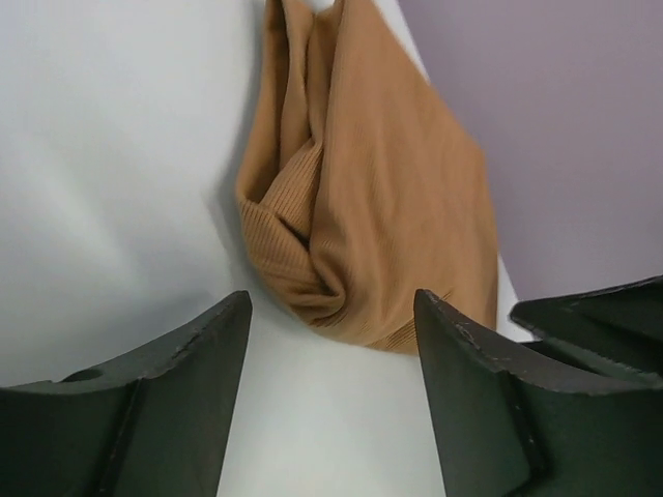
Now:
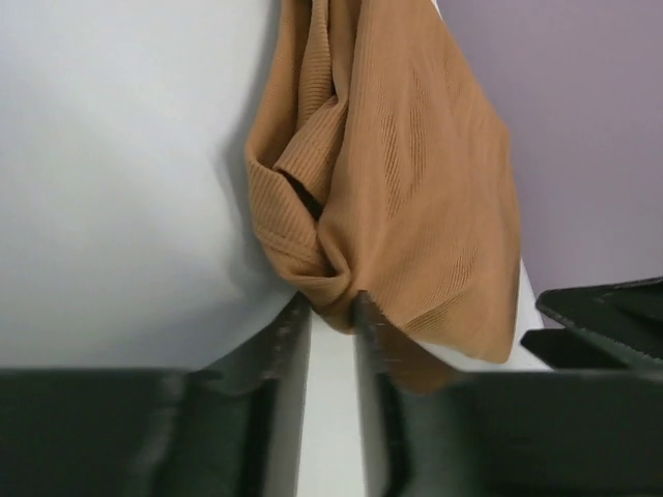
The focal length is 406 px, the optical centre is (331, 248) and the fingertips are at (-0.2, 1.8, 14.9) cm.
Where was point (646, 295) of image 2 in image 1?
[611, 303]
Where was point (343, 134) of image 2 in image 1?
[320, 173]
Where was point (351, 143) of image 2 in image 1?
[330, 180]
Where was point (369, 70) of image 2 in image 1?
[342, 116]
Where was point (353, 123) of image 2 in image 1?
[331, 163]
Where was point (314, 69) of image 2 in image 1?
[293, 116]
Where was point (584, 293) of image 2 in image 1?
[554, 303]
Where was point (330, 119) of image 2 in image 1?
[309, 160]
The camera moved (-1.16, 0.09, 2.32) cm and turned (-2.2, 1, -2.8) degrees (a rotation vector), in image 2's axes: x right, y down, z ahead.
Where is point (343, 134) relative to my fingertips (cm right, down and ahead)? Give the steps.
In image 1: (320, 173)
Lens distortion: small
With the camera's turn undone = (320, 173) rotated by (2.2, -1, 2.8) degrees = (317, 156)
Parallax in x = 317 - 343 = -26 px
Pixels from centre = 317 - 331 = -14 px
Depth = (focal length * move right - pixels from centre * move ahead) / parallax = (406 * (-1.16) - (-14) * 2.32) / (-26) = (-470.96 - (-32.48)) / (-26) = -438.48 / (-26) = 16.9 cm
Right of the camera = (x - centre x) * depth / focal length = (343 - 331) * 16.9 / 406 = 0.5 cm
Down from the camera = (y - centre y) * depth / focal length = (134 - 248) * 16.9 / 406 = -4.7 cm
Offset = (right, down, depth) - fingertips = (0.5, -4.7, 16.9) - (-0.2, 1.8, 14.9) = (0.7, -6.5, 2.0) cm
Between the fingers? no
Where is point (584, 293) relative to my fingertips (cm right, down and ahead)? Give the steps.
In image 1: (554, 303)
Lens distortion: small
With the camera's turn undone = (554, 303) rotated by (2.2, -1, 2.8) degrees = (541, 297)
Parallax in x = 541 - 584 = -43 px
Pixels from centre = 541 - 331 = 210 px
Depth = (focal length * move right - pixels from centre * move ahead) / parallax = (406 * (-1.16) - 210 * 2.32) / (-43) = (-470.96 - 487.2) / (-43) = -958.16 / (-43) = 22.3 cm
Right of the camera ~ 14.2 cm
Down from the camera ~ 2.5 cm
Offset = (right, down, depth) - fingertips = (14.2, 2.5, 22.3) - (-0.2, 1.8, 14.9) = (14.4, 0.7, 7.4) cm
Between the fingers? no
